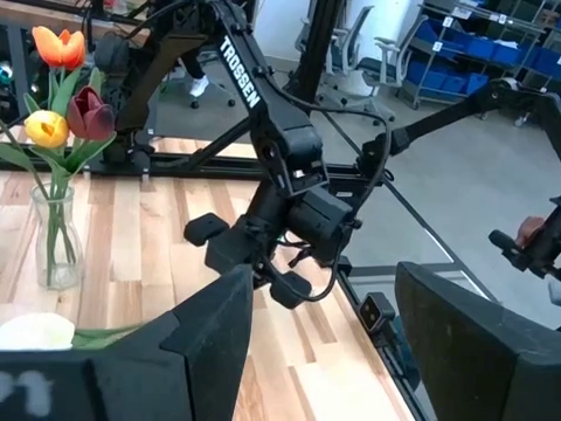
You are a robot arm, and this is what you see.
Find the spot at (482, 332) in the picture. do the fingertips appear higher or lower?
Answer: higher
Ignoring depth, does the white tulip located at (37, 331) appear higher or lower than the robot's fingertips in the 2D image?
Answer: lower
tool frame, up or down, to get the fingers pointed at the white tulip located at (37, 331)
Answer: down
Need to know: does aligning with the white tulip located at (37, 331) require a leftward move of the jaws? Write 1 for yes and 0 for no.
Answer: 1
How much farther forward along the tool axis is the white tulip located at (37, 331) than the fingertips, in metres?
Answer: about 0.078 m
